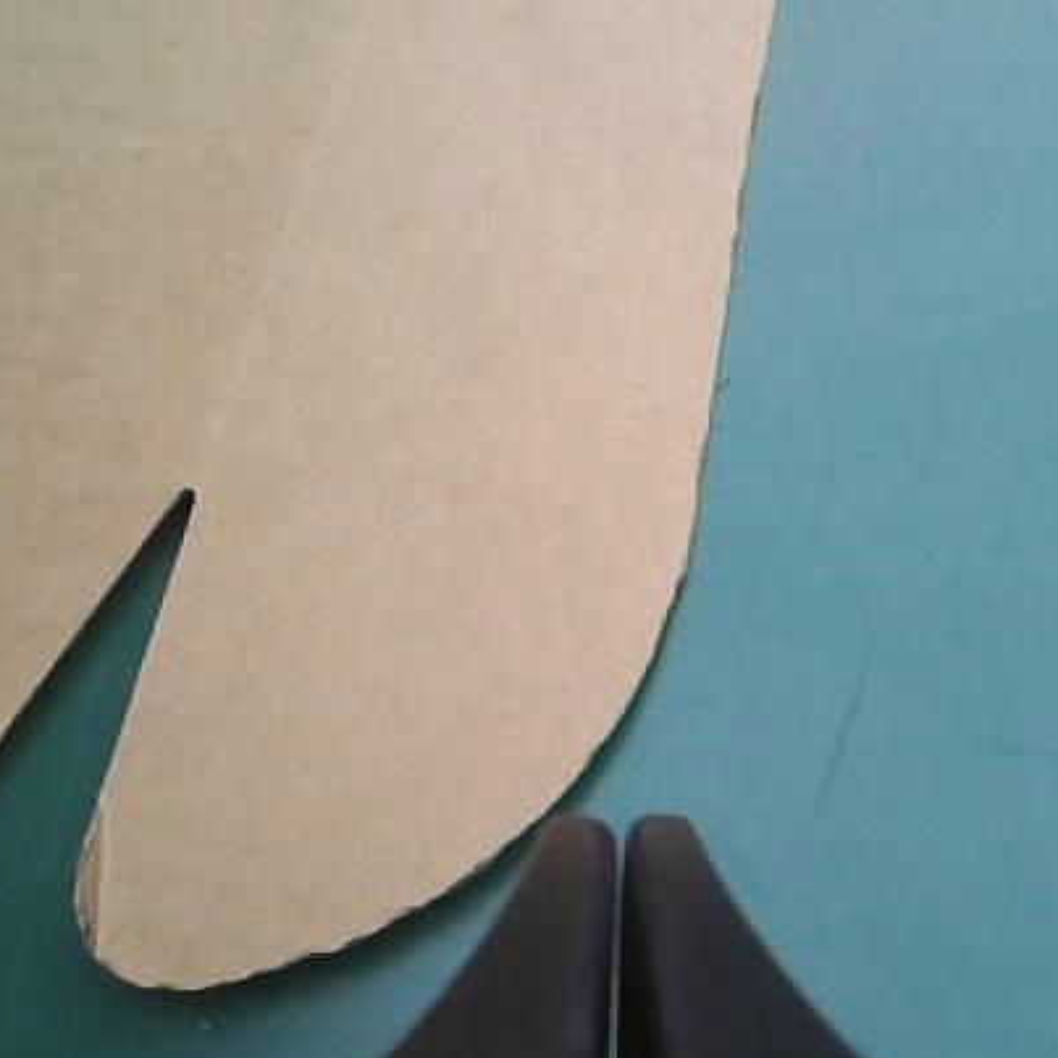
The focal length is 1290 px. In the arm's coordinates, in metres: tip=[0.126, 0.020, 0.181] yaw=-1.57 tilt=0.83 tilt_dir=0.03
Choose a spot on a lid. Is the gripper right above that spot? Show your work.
Lid: at (421, 529)
Going straight down, the gripper lands at: (619, 1043)
Offset right in the image ≈ -0.039 m
Offset up in the image ≈ 0.093 m
Image right, in the arm's axes = (cos(yaw), sin(yaw)) = (cos(-1.57), sin(-1.57)) = (0.001, -1.000)
Image up, in the arm's axes = (-sin(yaw), cos(yaw)) = (1.000, 0.001)
Move = offset right · image right + offset up · image up = -0.039 · (0.001, -1.000) + 0.093 · (1.000, 0.001) = (0.093, 0.039) m
Goal = tip + move = (0.126, 0.020) + (0.093, 0.039) = (0.219, 0.059) m
Length of the move = √(0.093² + 0.039²) = 0.101 m
Lined up (within 0.02 m)? 0.101 ≥ 0.02, so no
